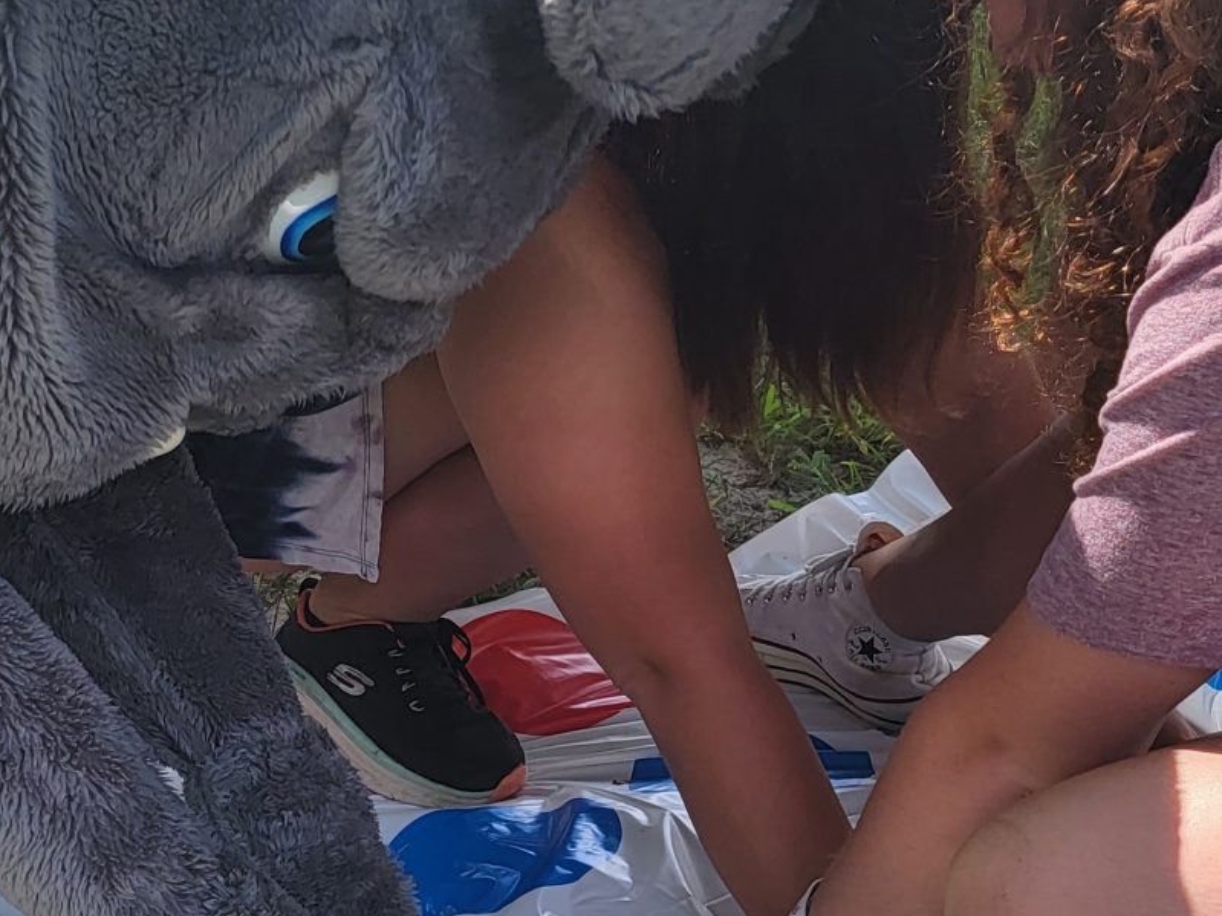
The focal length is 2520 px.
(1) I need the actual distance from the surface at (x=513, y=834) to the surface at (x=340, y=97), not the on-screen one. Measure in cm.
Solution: 86.5
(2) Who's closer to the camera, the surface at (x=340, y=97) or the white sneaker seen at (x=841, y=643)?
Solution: surface at (x=340, y=97)
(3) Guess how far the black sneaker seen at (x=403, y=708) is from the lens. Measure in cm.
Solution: 193.7
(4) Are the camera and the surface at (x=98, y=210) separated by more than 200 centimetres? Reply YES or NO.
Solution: NO
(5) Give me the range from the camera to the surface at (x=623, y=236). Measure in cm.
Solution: 147.6
